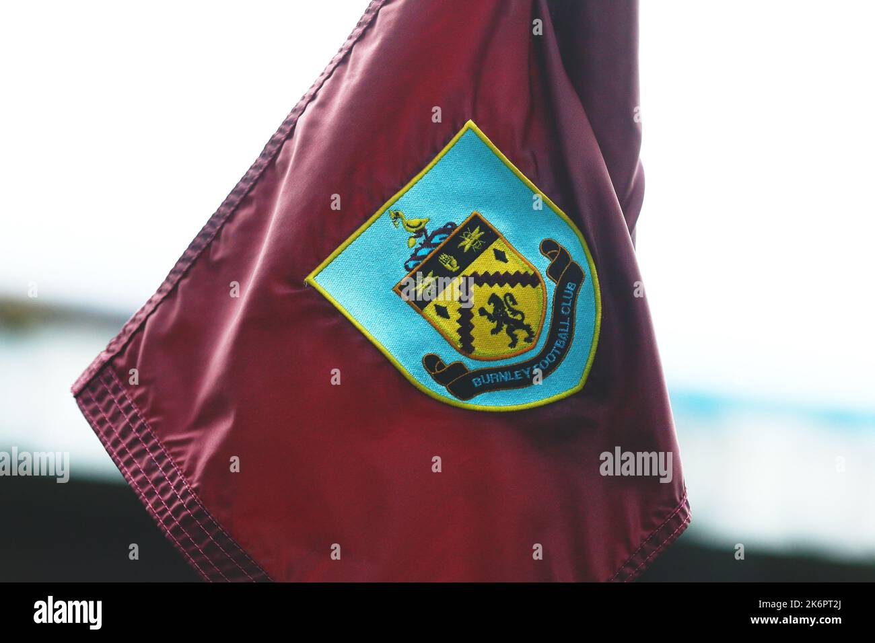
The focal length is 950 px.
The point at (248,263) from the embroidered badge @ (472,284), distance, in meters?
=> 0.092 m
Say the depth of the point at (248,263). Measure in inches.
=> 15.1 in
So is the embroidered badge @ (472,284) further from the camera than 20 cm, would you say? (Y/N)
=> Y
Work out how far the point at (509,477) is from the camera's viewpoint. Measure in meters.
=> 0.379 m
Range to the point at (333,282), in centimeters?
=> 38.1 cm
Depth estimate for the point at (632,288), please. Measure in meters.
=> 0.390 m
